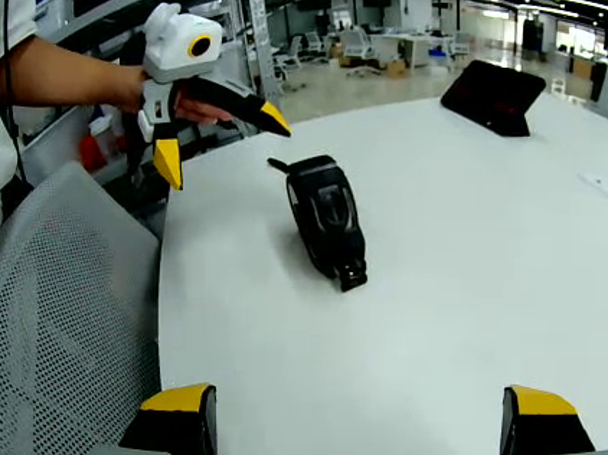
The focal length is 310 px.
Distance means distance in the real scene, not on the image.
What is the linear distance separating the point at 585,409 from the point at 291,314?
0.232 m

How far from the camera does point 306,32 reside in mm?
4630

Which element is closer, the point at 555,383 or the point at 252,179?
the point at 555,383

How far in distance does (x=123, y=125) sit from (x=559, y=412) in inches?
53.08

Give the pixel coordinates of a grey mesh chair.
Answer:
(25, 347)

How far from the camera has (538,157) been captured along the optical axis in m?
0.344

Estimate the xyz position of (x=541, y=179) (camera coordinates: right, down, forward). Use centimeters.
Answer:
(30.0, -6.7, 30.3)

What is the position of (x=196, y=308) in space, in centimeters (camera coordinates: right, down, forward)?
(-9.8, 7.1, 25.5)

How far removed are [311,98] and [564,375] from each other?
11.898 feet

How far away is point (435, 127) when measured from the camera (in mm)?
468

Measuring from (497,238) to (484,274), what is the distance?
50 mm

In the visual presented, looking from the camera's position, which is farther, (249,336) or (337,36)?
(337,36)

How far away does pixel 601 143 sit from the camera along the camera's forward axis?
1.178ft

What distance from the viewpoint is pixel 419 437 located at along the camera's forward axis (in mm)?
139

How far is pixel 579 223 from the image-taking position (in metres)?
0.231

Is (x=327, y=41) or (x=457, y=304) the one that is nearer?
(x=457, y=304)

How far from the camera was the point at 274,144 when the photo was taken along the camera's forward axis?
0.528 meters

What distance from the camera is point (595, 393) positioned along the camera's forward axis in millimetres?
111
